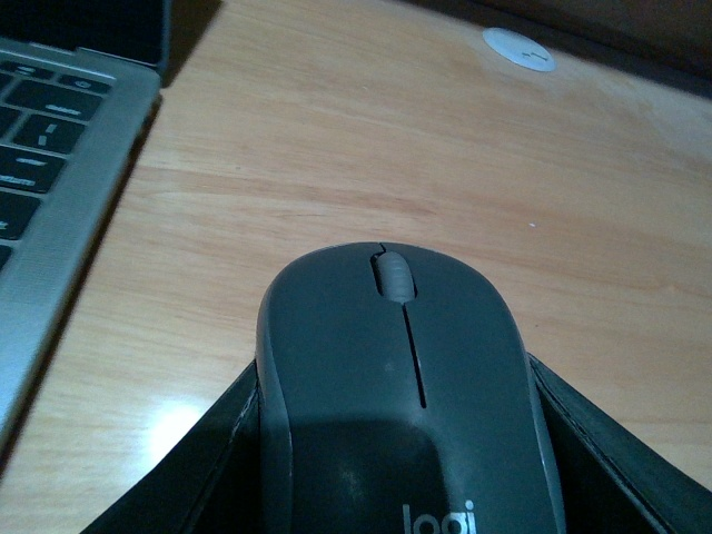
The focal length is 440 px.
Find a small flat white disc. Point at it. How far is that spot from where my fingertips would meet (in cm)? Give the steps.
Where the fingertips would meet: at (391, 371), depth: about 10.0 cm
Small flat white disc: at (520, 50), depth: about 39.7 cm
Forward = object depth - fingertip depth = 39.7 - 10.0 = 29.7 cm
Right of the fingertips: about 14.0 cm
Down from the fingertips: about -22.3 cm
Straight-line distance = sqrt(forward^2 + right^2 + down^2) = sqrt(29.7^2 + 14.0^2 + (-22.3)^2) = 39.7 cm
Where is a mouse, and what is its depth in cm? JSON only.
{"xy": [401, 389], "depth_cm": 7.7}
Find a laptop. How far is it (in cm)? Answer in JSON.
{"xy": [56, 167], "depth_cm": 13.8}
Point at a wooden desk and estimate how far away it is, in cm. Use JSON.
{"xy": [335, 146], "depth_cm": 21.7}
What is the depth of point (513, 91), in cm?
33.4
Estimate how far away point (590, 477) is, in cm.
7.3
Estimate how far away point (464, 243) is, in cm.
19.5
